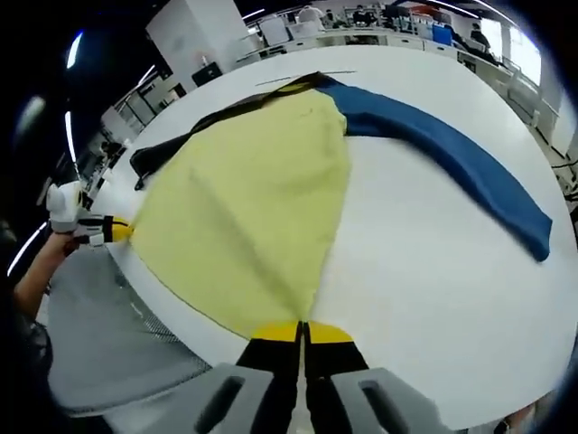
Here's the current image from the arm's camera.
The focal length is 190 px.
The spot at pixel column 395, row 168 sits 16.2 cm from the camera.
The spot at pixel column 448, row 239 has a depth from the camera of 11.8 cm.
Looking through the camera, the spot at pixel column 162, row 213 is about 23.5 cm away.
